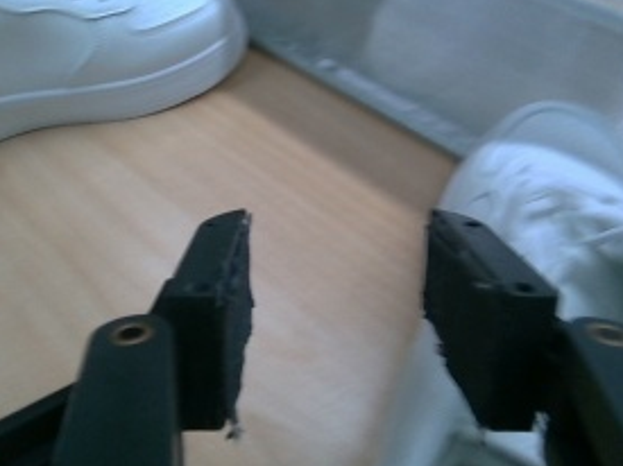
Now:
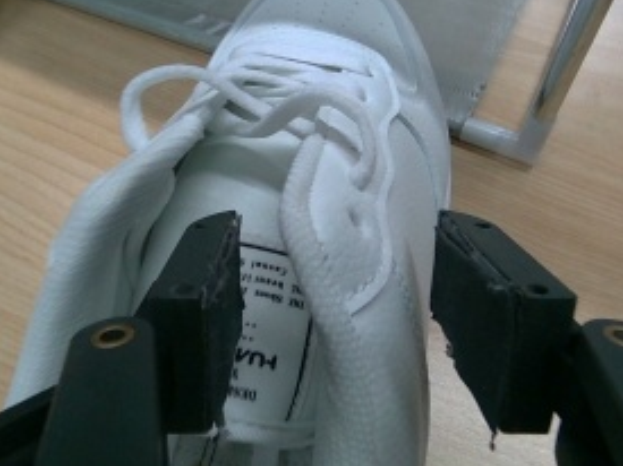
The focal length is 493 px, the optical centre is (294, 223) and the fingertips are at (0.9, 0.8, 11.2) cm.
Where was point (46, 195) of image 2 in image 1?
[285, 230]
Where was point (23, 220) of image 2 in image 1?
[264, 248]
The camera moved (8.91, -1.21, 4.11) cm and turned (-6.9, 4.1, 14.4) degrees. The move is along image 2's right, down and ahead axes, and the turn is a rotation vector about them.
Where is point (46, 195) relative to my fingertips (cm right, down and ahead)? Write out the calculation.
Same point in image 1: (285, 230)
Lens distortion: small
Without the rotation = (285, 230) rotated by (6.9, -4.1, -14.4) degrees = (244, 177)
Parallax in x = 244 − 46 = 198 px
Pixels from centre = 244 − 294 = -50 px
Depth = (focal length × move right − pixels from centre × move ahead) / parallax = (493 × 8.91 − (-50) × 4.11) / 198 = (4392.63 − (-205.5)) / 198 = 4598.13 / 198 = 23.2 cm
Right of the camera = (x − centre x) × depth / focal length = (46 − 294) × 23.2 / 493 = -11.7 cm
Down from the camera = (y − centre y) × depth / focal length = (195 − 223) × 23.2 / 493 = -1.3 cm
From the fingertips = (right, down, depth) − fingertips = (-11.7, -1.3, 23.2) − (0.9, 0.8, 11.2) = (-12.6, -2.1, 12.0) cm
If I closed now, would that point be between the fingertips? no
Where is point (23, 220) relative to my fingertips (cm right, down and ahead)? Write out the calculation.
Same point in image 1: (264, 248)
Lens distortion: small
Without the rotation = (264, 248) rotated by (6.9, -4.1, -14.4) degrees = (228, 200)
Parallax in x = 228 − 23 = 205 px
Pixels from centre = 228 − 294 = -66 px
Depth = (focal length × move right − pixels from centre × move ahead) / parallax = (493 × 8.91 − (-66) × 4.11) / 205 = (4392.63 − (-271.26)) / 205 = 4663.89 / 205 = 22.8 cm
Right of the camera = (x − centre x) × depth / focal length = (23 − 294) × 22.8 / 493 = -12.5 cm
Down from the camera = (y − centre y) × depth / focal length = (220 − 223) × 22.8 / 493 = -0.1 cm
From the fingertips = (right, down, depth) − fingertips = (-12.5, -0.1, 22.8) − (0.9, 0.8, 11.2) = (-13.4, -0.9, 11.6) cm
If I closed now, would that point be between the fingertips? no
